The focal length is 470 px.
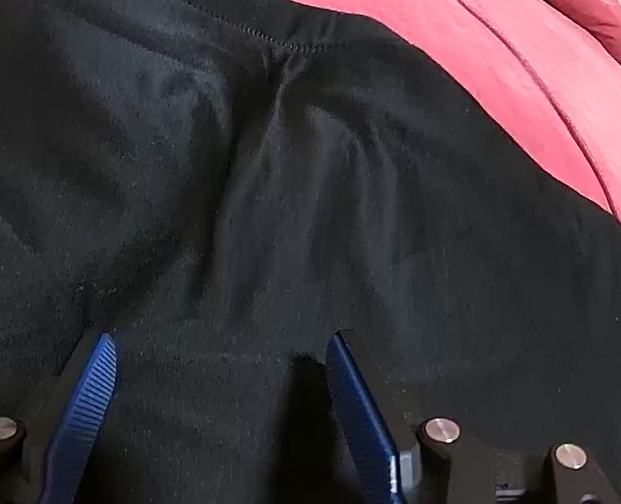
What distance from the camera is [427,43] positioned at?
32.7 cm

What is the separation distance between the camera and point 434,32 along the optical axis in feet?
1.16

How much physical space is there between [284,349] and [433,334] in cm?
5.6

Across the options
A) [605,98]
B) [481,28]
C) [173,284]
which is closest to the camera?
[173,284]

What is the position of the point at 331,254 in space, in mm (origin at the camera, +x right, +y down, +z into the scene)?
(7, 1, 149)

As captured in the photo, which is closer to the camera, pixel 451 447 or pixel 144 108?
pixel 451 447

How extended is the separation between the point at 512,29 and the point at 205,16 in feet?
1.63

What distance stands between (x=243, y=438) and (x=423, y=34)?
33.1 cm

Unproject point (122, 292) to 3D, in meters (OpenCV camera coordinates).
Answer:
(-0.049, 0.011, 0.116)

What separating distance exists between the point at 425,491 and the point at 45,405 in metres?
0.07

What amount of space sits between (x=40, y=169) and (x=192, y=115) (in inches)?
2.16

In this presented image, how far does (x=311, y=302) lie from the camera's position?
0.14 m

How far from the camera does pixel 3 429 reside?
0.219ft

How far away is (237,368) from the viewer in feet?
0.39

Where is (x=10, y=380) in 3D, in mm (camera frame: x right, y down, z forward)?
(-69, 33, 92)

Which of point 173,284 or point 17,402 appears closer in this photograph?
point 17,402

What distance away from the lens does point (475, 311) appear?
16.7cm

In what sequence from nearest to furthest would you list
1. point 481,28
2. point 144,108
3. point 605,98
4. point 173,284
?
point 173,284 < point 144,108 < point 481,28 < point 605,98

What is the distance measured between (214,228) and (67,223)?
43mm

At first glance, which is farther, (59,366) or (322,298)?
(322,298)

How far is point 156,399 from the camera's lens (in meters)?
0.11

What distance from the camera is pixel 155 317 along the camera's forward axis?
0.385 ft

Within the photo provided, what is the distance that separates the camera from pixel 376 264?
0.15 metres
